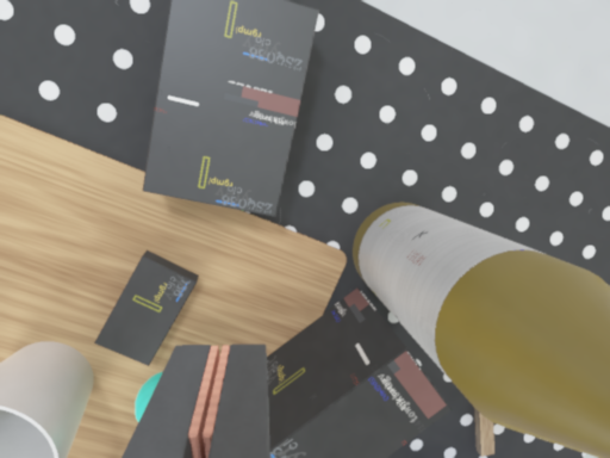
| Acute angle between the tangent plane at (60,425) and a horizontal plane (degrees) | 86° |
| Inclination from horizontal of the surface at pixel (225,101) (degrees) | 0° |
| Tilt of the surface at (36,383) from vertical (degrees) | 5° |
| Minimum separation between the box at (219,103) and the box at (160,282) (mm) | 43 millimeters |
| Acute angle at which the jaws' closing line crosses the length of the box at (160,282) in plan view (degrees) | 59° |
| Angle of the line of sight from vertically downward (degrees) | 16° |
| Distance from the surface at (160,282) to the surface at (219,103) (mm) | 113 millimeters |
